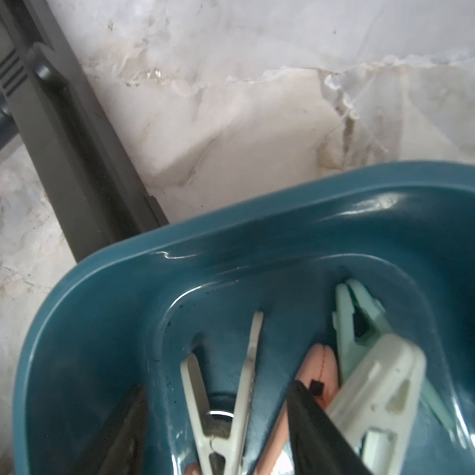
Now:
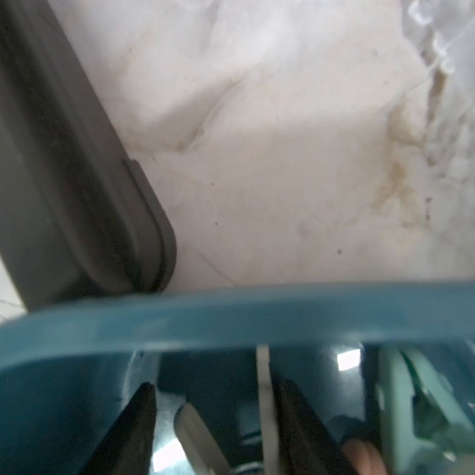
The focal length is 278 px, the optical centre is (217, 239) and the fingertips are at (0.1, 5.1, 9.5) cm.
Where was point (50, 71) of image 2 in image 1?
[100, 147]
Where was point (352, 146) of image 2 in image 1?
[293, 172]
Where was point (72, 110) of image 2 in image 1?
[113, 168]
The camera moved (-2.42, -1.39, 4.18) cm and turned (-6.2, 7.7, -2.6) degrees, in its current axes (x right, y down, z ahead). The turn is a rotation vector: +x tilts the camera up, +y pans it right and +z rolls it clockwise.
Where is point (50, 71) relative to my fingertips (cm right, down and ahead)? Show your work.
Match in image 1: (100, 147)
Lens distortion: small
Corrected for the turn = (100, 147) rotated by (6.2, -7.7, 2.6) degrees = (52, 97)
Disparity in y = 97 - 71 = 26 px
Pixels from centre = 97 - 239 = -142 px
Depth = (focal length * move down - pixels from centre * move ahead) / disparity = (278 * (-1.39) - (-142) * 4.18) / 26 = (-386.42 - (-593.56)) / 26 = 207.14 / 26 = 8.0 cm
Right of the camera ~ -4.8 cm
Down from the camera ~ -4.5 cm
Offset = (right, down, depth) - fingertips = (-4.8, -4.5, 8.0) - (0.1, 5.1, 9.5) = (-4.9, -9.6, -1.5) cm
Between the fingers? no
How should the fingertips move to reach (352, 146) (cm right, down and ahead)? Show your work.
Match in image 1: (293, 172)
Lens distortion: small
Corrected for the turn = (293, 172) rotated by (6.2, -7.7, 2.6) degrees = (259, 144)
Disparity in x = 259 - 352 = -93 px
Pixels from centre = 259 - 217 = 42 px
Depth = (focal length * move right - pixels from centre * move ahead) / disparity = (278 * (-2.42) - 42 * 4.18) / (-93) = (-672.76 - 175.56) / (-93) = -848.32 / (-93) = 9.1 cm
Right of the camera ~ 4.4 cm
Down from the camera ~ -2.8 cm
Offset = (right, down, depth) - fingertips = (4.4, -2.8, 9.1) - (0.1, 5.1, 9.5) = (4.3, -7.9, -0.4) cm
Between the fingers? no
